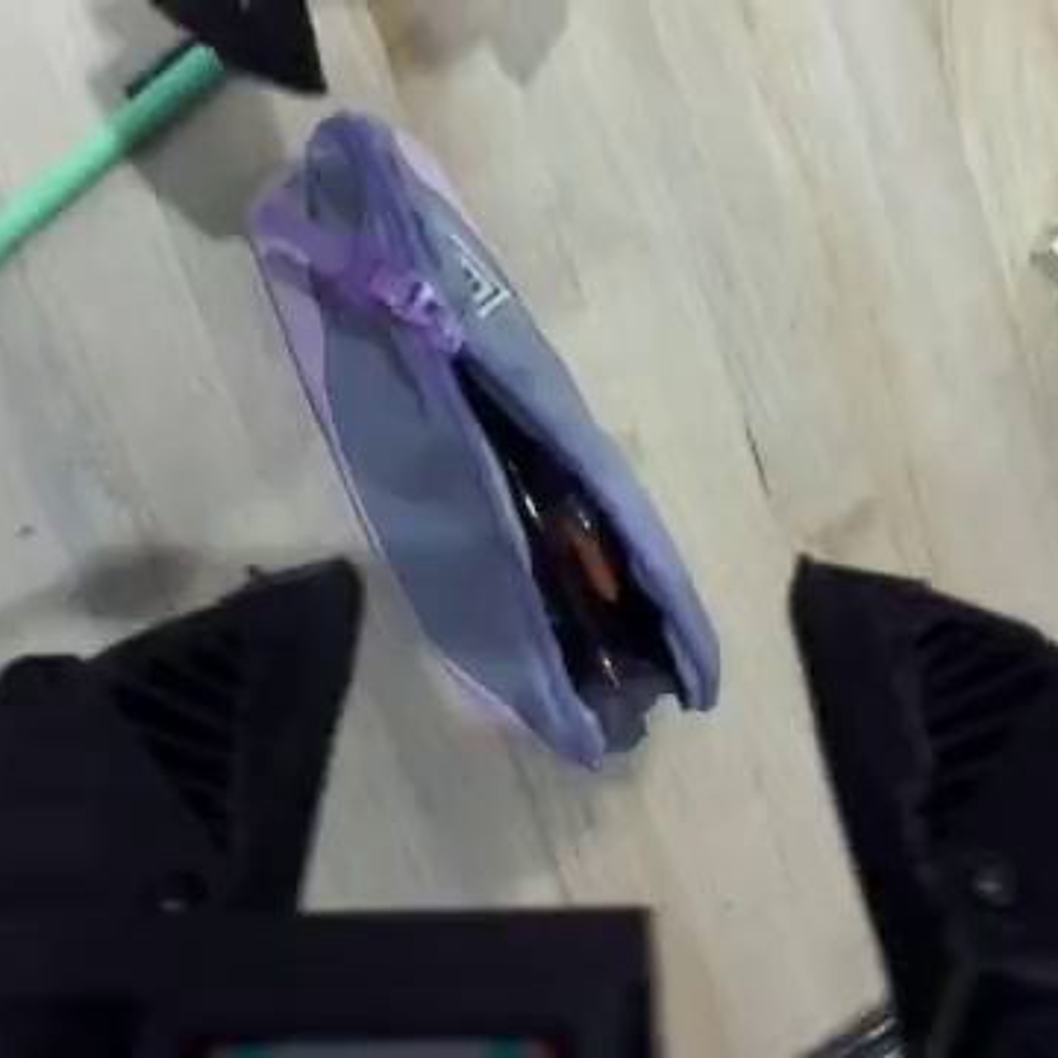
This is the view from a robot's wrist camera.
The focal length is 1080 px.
Question: What's the camera depth reading for the dark pen at [571, 559]? A rough figure will do.
Answer: Roughly 373 mm

Question: In the real world, how wide is the bag? A rough figure will do.
Answer: Roughly 81 mm

Question: Find the distance between the green pen at [89, 171] and the camera. A rough figure will do.
Answer: Roughly 354 mm

Question: Next: overall length of the bag. A rough figure will do.
Answer: Roughly 224 mm

